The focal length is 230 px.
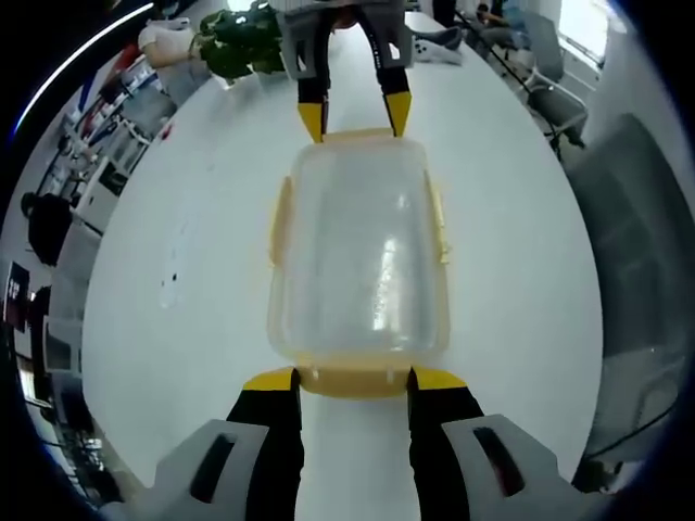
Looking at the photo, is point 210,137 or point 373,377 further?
point 210,137

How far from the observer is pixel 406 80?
0.14 m

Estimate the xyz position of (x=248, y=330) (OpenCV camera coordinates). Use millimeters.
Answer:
(-113, 74, 221)

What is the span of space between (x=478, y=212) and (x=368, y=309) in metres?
0.16

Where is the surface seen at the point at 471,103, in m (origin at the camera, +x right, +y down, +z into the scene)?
(0.210, -0.280, 0.300)

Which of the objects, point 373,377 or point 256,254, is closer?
point 373,377

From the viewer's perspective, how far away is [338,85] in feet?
1.23

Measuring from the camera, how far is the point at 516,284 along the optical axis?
19.1cm

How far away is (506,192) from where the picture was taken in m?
0.23

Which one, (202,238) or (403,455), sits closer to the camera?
(403,455)

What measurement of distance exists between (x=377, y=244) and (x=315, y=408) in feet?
0.53

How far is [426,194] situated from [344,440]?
0.24 m

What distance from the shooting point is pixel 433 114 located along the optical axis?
0.973 ft

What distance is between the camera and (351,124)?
31.2 centimetres

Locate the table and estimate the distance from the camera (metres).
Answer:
[521,250], 0.202 metres

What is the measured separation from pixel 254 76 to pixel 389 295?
31.40 inches

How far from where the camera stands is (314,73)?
133 mm

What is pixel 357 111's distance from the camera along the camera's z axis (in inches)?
12.76

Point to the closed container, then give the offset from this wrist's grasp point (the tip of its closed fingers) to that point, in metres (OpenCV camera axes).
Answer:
(358,255), offset (0.007, -0.055, 0.072)
